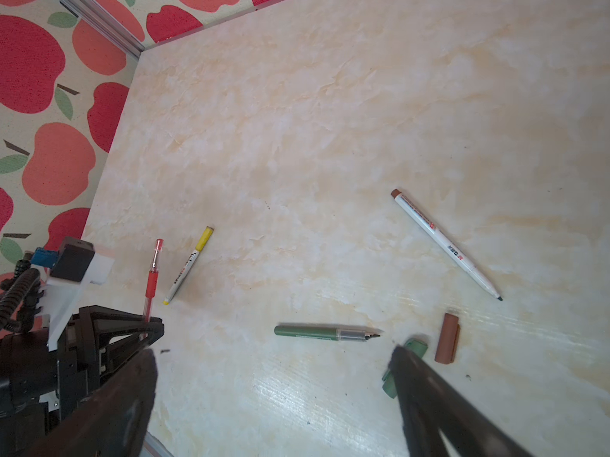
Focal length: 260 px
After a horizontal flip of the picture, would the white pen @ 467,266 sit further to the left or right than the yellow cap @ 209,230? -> Left.
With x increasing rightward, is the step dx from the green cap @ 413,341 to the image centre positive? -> No.
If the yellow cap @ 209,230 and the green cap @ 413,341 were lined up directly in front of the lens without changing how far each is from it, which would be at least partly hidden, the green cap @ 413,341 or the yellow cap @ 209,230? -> The yellow cap.
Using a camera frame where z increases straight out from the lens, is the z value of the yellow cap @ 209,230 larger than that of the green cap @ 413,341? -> Yes.
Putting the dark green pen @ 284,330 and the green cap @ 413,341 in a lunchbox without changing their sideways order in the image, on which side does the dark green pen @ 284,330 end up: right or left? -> Left.
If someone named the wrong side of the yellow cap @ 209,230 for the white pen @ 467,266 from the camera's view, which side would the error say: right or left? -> Left.
